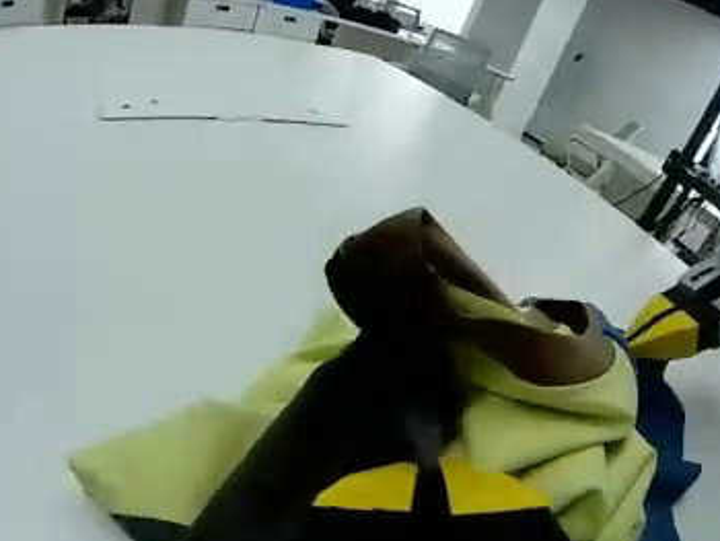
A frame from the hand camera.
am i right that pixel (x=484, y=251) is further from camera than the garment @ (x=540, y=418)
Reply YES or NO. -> YES.
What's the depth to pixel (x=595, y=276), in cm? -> 40 cm.
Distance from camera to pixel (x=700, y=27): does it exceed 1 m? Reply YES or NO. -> YES.
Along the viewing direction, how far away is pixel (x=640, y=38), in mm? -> 3676 mm.
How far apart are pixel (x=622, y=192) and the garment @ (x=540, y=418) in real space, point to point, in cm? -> 244 cm.
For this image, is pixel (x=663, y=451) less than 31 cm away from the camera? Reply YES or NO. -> YES.
